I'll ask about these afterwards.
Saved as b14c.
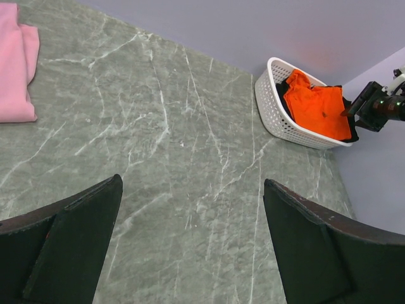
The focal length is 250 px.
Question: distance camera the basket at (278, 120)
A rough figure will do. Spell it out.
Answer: Sixty-two centimetres.

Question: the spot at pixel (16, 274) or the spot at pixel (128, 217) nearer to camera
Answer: The spot at pixel (16, 274).

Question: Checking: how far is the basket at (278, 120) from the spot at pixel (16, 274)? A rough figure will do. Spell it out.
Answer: Sixty-two centimetres.

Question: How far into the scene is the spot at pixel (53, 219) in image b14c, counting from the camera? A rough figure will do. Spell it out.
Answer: Eight centimetres.

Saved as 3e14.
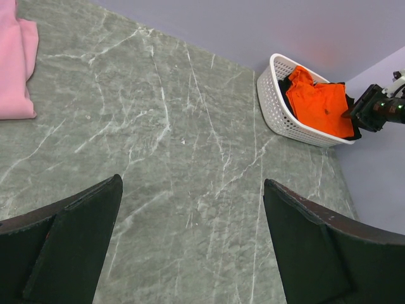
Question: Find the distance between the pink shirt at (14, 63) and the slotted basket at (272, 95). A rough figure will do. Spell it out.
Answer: Fifty-three centimetres.

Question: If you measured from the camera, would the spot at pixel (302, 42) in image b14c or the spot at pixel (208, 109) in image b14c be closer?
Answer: The spot at pixel (208, 109) in image b14c.

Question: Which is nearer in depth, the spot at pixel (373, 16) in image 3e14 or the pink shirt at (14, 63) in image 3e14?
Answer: The pink shirt at (14, 63) in image 3e14.

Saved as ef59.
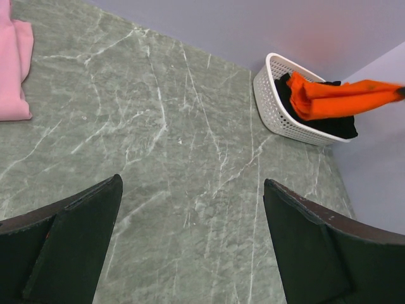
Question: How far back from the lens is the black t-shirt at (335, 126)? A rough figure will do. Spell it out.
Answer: Seventy-four centimetres.

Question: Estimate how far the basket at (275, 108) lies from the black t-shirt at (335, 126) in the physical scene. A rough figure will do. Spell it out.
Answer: Twenty-six centimetres.

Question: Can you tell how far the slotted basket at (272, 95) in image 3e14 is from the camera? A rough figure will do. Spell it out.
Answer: Sixty-three centimetres.

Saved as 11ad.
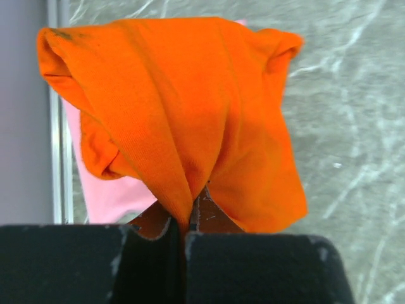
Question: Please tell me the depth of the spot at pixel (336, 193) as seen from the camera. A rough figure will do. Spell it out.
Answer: Thirty centimetres.

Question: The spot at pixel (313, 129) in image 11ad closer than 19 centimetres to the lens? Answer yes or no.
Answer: No.

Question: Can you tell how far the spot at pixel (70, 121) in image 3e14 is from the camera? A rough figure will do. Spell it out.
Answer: Thirty-eight centimetres.

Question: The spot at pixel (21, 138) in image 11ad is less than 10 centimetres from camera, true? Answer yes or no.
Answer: No.

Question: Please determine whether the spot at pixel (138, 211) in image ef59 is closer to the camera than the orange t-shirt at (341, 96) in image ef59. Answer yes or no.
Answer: Yes.

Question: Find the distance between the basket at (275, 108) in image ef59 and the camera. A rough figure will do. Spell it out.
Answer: Sixty-one centimetres.

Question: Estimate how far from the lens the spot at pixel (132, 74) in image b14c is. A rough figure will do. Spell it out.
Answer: Fifty centimetres.

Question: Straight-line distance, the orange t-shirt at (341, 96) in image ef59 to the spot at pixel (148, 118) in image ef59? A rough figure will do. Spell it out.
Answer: Forty-six centimetres.

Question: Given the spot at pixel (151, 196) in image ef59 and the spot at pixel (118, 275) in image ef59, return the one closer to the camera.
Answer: The spot at pixel (118, 275) in image ef59.

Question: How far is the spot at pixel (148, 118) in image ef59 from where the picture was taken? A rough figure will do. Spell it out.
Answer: Forty-seven centimetres.

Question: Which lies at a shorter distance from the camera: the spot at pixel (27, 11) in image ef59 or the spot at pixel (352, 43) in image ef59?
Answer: The spot at pixel (27, 11) in image ef59.

